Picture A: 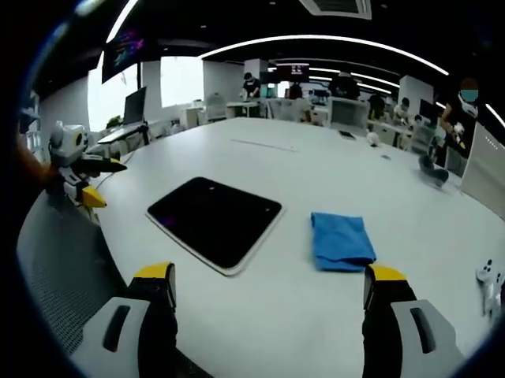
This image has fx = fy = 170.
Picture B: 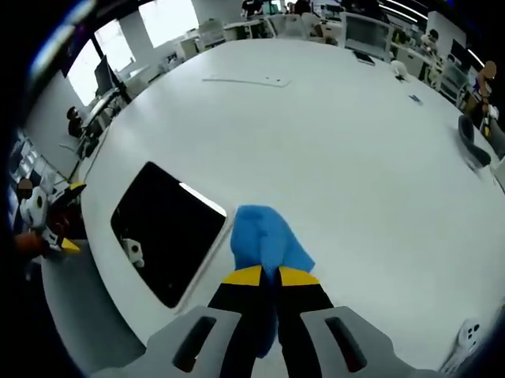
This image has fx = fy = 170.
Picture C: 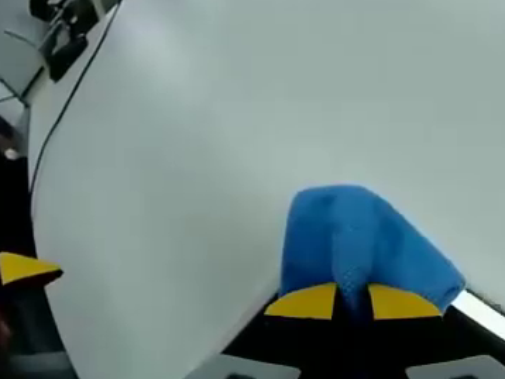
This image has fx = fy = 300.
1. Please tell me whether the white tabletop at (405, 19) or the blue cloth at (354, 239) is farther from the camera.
white tabletop
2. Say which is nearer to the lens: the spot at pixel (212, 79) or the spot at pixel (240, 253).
spot at pixel (240, 253)
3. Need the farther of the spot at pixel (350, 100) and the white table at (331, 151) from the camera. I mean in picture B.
spot at pixel (350, 100)
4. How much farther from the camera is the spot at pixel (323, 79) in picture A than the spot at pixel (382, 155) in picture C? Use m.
4.7
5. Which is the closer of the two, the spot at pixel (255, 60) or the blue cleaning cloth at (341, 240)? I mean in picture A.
blue cleaning cloth at (341, 240)
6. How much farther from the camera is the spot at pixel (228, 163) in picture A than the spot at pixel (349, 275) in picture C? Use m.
0.4
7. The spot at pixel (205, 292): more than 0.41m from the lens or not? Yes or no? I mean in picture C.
no
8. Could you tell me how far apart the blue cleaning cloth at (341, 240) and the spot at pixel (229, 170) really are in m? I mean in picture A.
0.3
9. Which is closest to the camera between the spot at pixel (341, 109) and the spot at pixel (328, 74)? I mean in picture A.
spot at pixel (341, 109)
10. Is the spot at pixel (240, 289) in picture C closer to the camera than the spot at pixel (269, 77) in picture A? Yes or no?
yes
